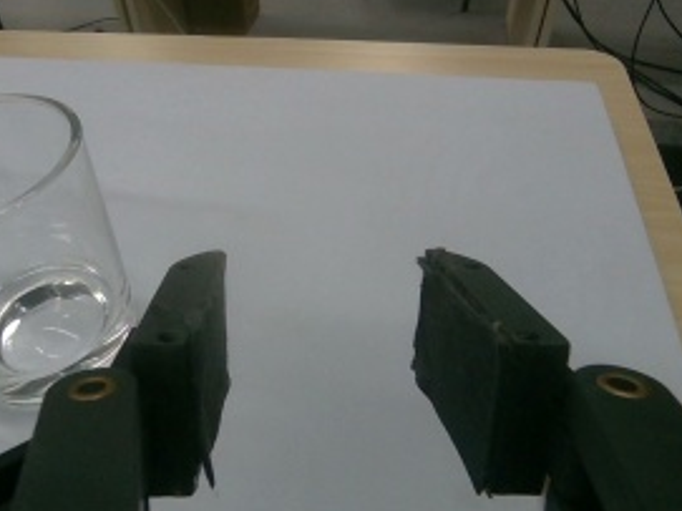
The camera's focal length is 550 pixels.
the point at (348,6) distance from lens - 2.154 metres
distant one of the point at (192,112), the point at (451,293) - the point at (192,112)
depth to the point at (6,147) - 0.173 metres
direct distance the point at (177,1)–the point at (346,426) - 2.017 metres
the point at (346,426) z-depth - 0.180 metres
